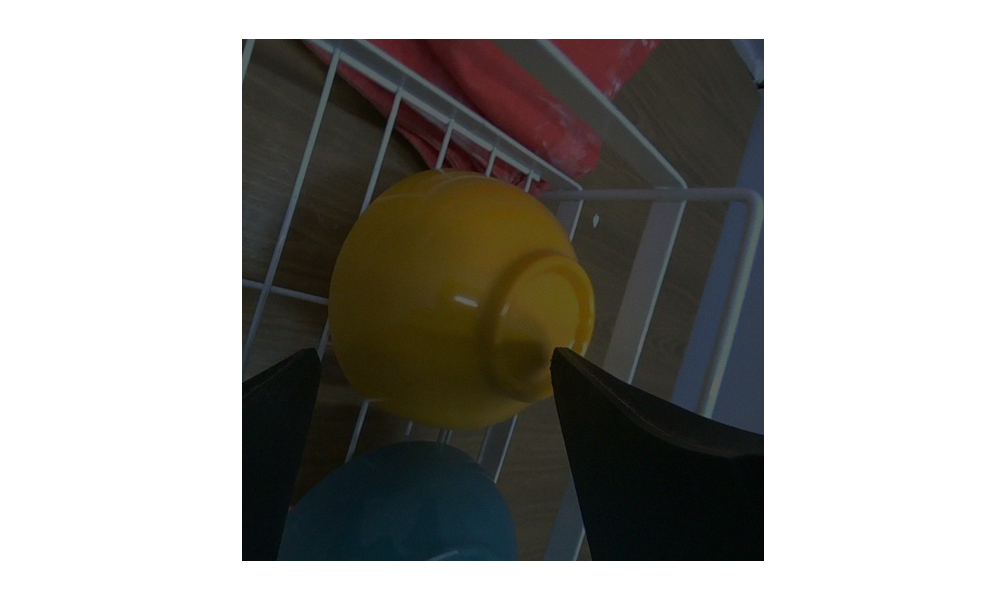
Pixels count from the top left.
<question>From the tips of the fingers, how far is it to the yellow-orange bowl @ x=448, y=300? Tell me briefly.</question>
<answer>2.5 cm in a straight line.</answer>
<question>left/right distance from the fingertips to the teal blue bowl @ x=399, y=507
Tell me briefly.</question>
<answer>Around 1.3 cm to the left.</answer>
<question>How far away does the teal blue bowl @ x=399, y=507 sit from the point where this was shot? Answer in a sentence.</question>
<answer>That's 15.8 cm.</answer>
